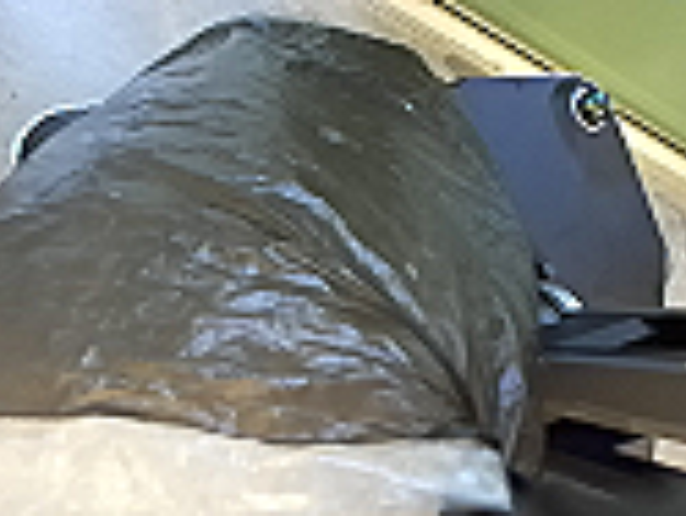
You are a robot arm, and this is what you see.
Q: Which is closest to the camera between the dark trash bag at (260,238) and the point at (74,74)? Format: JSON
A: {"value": "dark trash bag at (260,238)"}
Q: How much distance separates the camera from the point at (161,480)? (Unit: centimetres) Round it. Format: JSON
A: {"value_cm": 11}
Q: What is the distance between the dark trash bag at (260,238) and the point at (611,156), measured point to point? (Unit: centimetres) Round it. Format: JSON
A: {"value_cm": 60}
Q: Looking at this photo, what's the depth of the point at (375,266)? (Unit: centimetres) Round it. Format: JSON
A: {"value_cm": 14}
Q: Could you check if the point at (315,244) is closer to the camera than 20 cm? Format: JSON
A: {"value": true}
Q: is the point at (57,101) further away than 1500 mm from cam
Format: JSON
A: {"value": false}
